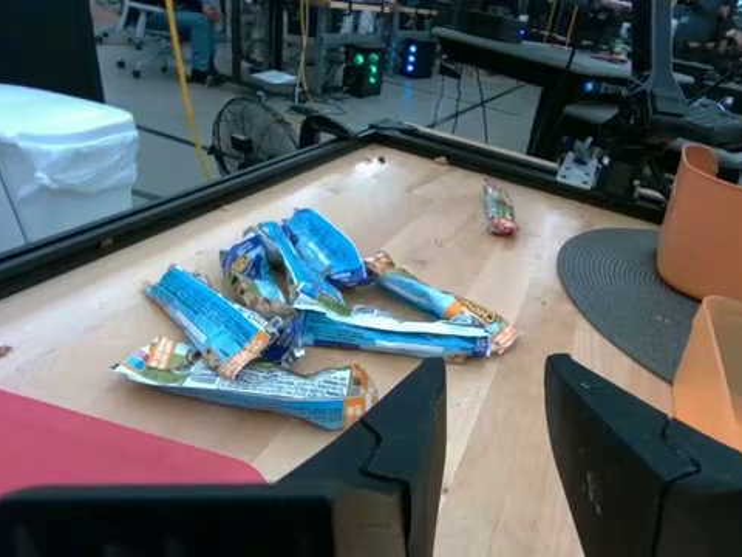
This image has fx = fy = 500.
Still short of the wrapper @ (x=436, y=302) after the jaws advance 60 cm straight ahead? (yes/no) No.
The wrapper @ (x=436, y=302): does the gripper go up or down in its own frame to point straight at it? Down.
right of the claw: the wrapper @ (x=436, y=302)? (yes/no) No.
